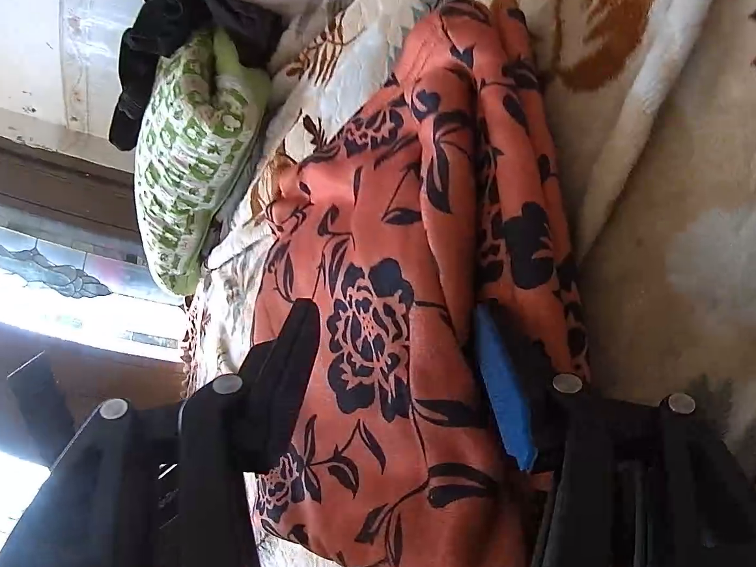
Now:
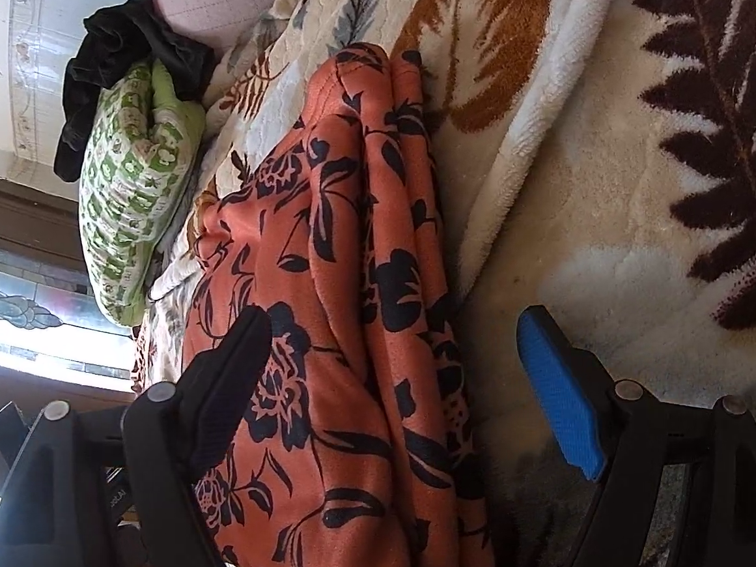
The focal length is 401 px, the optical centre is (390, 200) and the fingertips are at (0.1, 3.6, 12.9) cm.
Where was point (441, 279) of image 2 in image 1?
[566, 238]
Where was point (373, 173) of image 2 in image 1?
[494, 125]
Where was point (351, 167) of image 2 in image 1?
[464, 120]
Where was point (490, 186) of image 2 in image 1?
[615, 142]
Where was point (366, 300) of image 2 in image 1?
[488, 257]
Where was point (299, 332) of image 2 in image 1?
[409, 291]
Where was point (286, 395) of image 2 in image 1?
[389, 360]
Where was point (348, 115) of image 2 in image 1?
[457, 69]
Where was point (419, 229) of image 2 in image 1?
[545, 183]
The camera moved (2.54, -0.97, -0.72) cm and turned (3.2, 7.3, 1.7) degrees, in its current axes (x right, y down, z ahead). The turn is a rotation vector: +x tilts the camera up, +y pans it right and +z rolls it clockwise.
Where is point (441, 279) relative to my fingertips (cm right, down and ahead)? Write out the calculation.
Match in image 1: (566, 238)
Lens distortion: too large to triangulate
Depth ≈ 13.7 cm
Right of the camera = (x − centre x) × depth ÷ focal length = (441 − 390) × 13.7 ÷ 401 = 1.7 cm
Down from the camera = (y − centre y) × depth ÷ focal length = (279 − 200) × 13.7 ÷ 401 = 2.7 cm
From the fingertips = (right, down, depth) − fingertips = (1.7, 2.7, 13.7) − (0.1, 3.6, 12.9) = (1.6, -0.9, 0.8) cm
If I closed now, would that point be between the fingertips? maybe
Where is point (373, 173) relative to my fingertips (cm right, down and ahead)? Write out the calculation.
Match in image 1: (494, 125)
Lens distortion: small
With the camera's turn undone = (494, 125) rotated by (-3.2, -7.3, -1.7) degrees = (438, 147)
Disparity in x = 438 − 373 = 65 px
Pixels from centre = 438 − 390 = 48 px
Depth = (focal length × move right − pixels from centre × move ahead) ÷ disparity = (401 × 2.54 − 48 × (-0.72)) ÷ 65 = (1018.54 − (-34.56)) ÷ 65 = 1053.1 ÷ 65 = 16.2 cm
Right of the camera = (x − centre x) × depth ÷ focal length = (373 − 390) × 16.2 ÷ 401 = -0.7 cm
Down from the camera = (y − centre y) × depth ÷ focal length = (173 − 200) × 16.2 ÷ 401 = -1.1 cm
From the fingertips = (right, down, depth) − fingertips = (-0.7, -1.1, 16.2) − (0.1, 3.6, 12.9) = (-0.8, -4.7, 3.3) cm
If I closed now, would that point be between the fingertips? no
